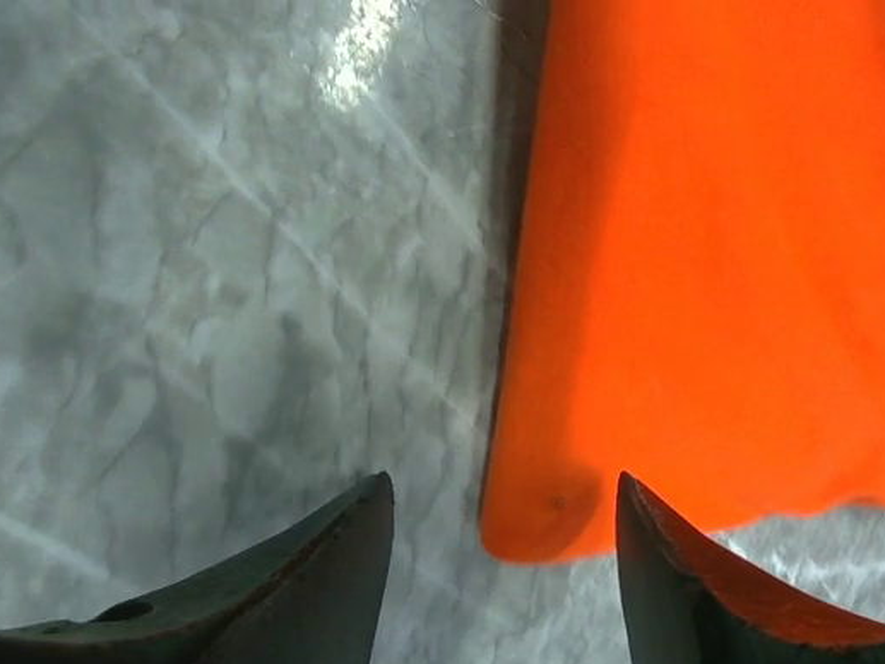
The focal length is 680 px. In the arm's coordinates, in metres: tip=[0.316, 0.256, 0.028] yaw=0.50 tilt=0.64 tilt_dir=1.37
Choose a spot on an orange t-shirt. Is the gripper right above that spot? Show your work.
Orange t-shirt: at (788, 286)
Where the gripper would land: (472, 457)
Gap right in the image ≈ 0.089 m
Gap up in the image ≈ 0.034 m
Image right, in the arm's axes = (cos(yaw), sin(yaw)) = (cos(0.50), sin(0.50)) = (0.878, 0.479)
Image up, in the arm's axes = (-sin(yaw), cos(yaw)) = (-0.479, 0.878)
Move = gap right × image right + gap up × image up = 0.089 × (0.878, 0.479) + 0.034 × (-0.479, 0.878) = (0.062, 0.072) m
Target = tip + move = (0.316, 0.256) + (0.062, 0.072) = (0.378, 0.328) m
Length of the move = √(0.062² + 0.072²) = 0.095 m
Lined up (within 0.02 m)? 0.095 ≥ 0.02, so no
